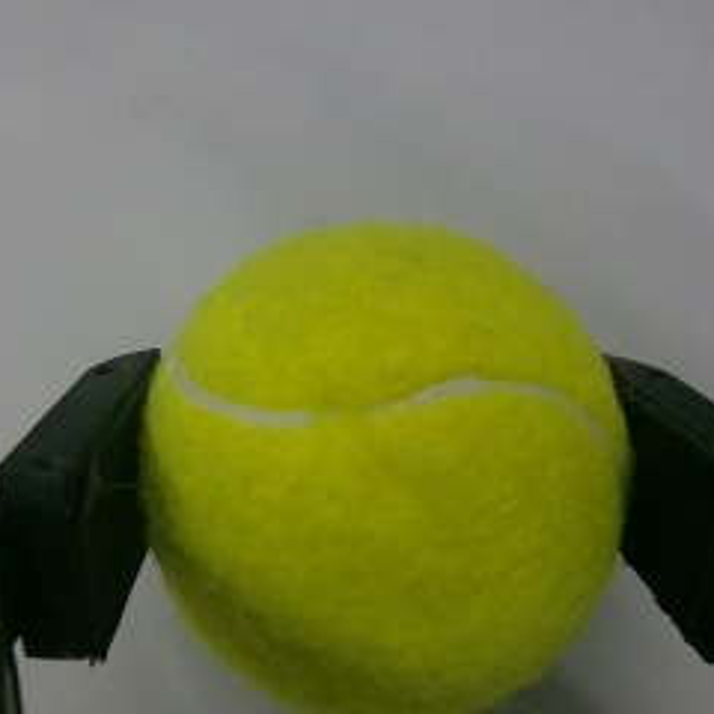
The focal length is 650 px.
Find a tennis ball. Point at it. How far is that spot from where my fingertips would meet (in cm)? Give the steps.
Where the fingertips would meet: pixel (365, 394), depth ~ 11.2 cm
Tennis ball: pixel (382, 492), depth ~ 6.6 cm
Forward = object depth - fingertip depth = 6.6 - 11.2 = -4.6 cm
Right of the fingertips ~ -0.2 cm
Down from the fingertips ~ 0.7 cm
Total distance = sqrt(forward**2 + right**2 + down**2) = sqrt((-4.6)**2 + (-0.2)**2 + 0.7**2) = 4.7 cm
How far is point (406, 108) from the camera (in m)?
0.15
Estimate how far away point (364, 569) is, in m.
0.07
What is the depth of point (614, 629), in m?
0.11
